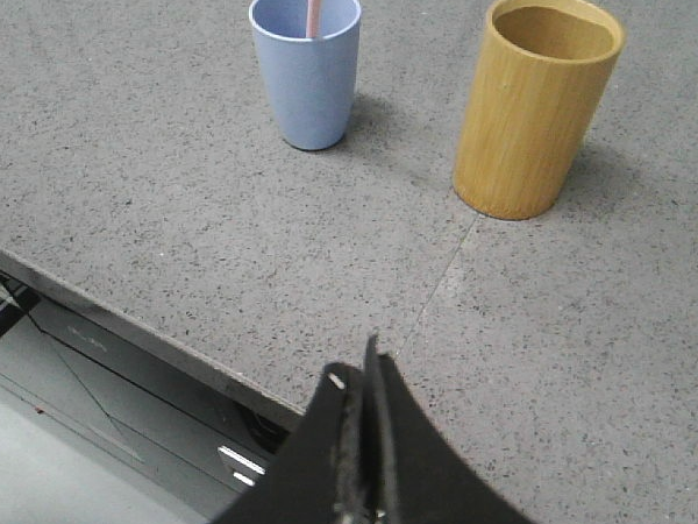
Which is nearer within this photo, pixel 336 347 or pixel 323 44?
pixel 336 347

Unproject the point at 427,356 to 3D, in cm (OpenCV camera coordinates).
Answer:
(4.8, 5.7, 34.9)

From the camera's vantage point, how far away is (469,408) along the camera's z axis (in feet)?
1.080

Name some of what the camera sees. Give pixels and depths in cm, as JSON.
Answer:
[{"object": "cup", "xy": [307, 64], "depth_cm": 38.7}, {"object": "chopstick", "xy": [314, 7], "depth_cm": 35.1}]

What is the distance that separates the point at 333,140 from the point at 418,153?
70 mm

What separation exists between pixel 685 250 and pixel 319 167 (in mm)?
272

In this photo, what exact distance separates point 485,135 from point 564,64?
0.236ft

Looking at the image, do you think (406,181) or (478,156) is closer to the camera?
(478,156)

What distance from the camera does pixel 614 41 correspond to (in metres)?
0.334

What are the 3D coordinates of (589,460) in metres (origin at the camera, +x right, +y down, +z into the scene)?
(0.128, 0.106, 0.312)

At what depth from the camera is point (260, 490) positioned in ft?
0.238

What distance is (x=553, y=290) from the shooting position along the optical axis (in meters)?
0.380

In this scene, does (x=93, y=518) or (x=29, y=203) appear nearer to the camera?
(x=29, y=203)

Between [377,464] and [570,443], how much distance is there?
268 millimetres

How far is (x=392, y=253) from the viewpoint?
0.399 m

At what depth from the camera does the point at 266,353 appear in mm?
349

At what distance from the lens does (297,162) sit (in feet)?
1.498

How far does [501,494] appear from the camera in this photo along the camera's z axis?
300 mm
